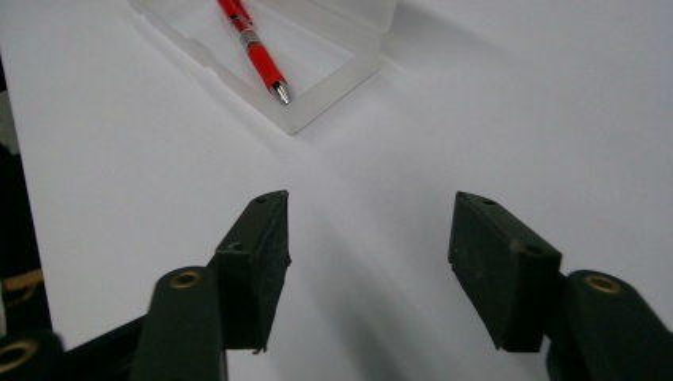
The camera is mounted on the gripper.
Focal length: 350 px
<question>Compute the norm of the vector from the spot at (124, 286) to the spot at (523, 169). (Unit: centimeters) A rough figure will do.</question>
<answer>It's about 18 centimeters.</answer>
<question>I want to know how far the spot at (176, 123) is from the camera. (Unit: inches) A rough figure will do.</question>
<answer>8 inches or so.</answer>
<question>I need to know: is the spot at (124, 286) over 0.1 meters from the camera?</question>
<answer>yes</answer>
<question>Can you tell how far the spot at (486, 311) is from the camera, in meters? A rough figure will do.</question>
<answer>0.08 meters or so.</answer>
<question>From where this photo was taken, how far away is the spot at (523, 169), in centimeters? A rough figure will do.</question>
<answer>Close to 15 centimeters.</answer>
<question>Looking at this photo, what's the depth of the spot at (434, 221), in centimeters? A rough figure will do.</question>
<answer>Approximately 15 centimeters.</answer>
